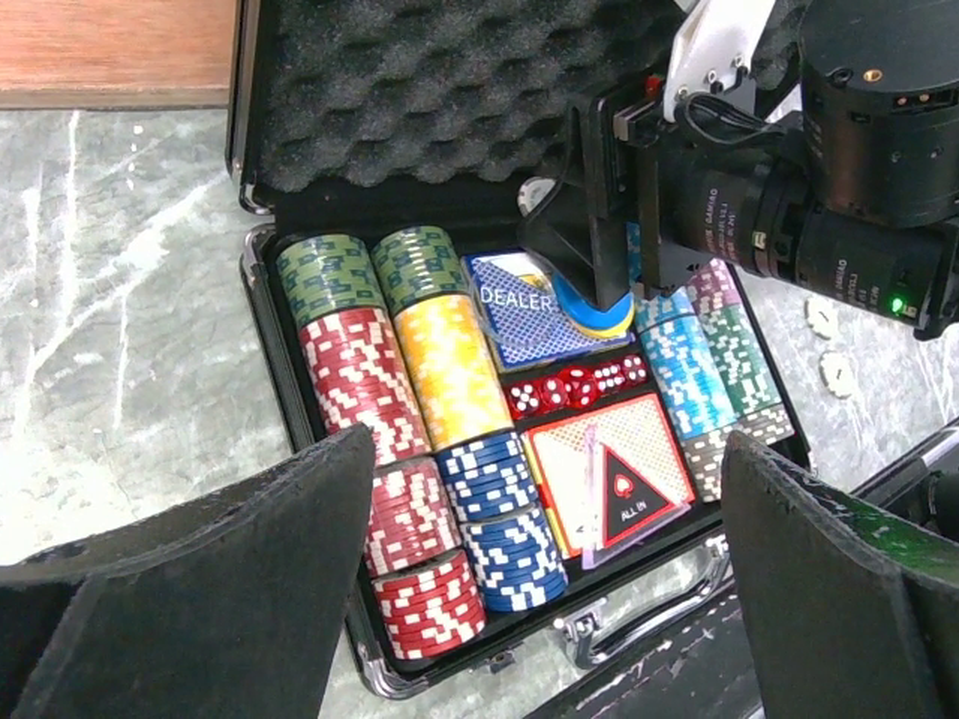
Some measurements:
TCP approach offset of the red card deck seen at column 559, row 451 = 92 mm.
